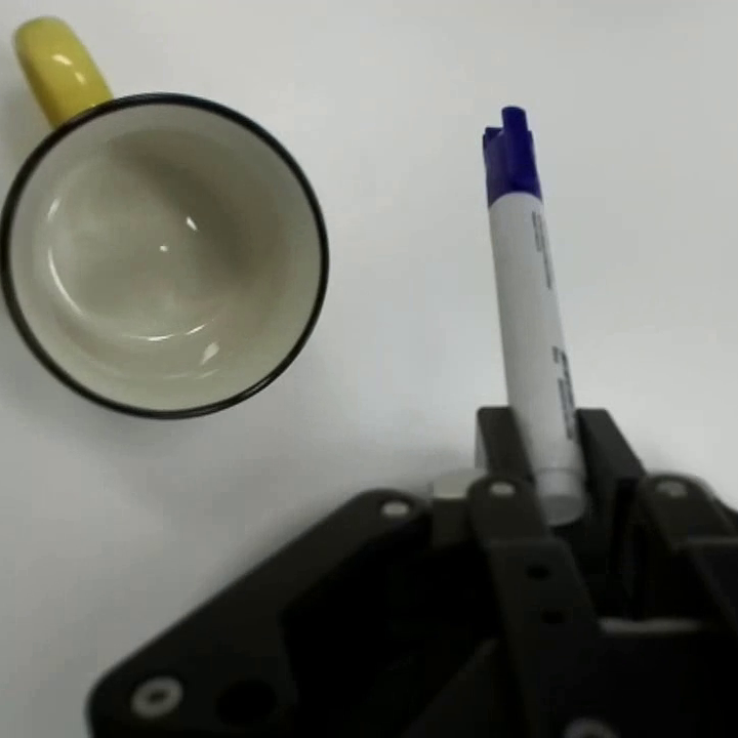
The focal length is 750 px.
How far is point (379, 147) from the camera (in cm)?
34.1
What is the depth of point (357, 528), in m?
0.115
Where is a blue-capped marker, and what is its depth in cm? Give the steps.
Location: (528, 308)
Endpoints: (499, 321), (559, 312)
Span in pixels = √((559 - 499)² + (321 - 312)²) = 61 px
True span ≈ 1.4 cm
Depth = focal length × true span / span in pixels = 750 × 1.4 / 61 = 17.2 cm
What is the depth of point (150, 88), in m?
0.296
